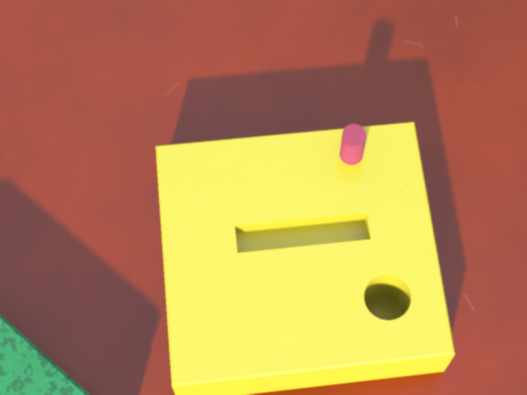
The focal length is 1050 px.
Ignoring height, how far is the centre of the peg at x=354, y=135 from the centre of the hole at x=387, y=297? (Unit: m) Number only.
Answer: 0.050
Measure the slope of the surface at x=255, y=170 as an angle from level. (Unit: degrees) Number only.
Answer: 0
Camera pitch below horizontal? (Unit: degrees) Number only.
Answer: 68
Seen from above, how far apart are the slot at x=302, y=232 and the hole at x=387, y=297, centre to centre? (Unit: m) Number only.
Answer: 0.034
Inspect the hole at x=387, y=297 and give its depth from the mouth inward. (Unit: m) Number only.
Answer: 0.022
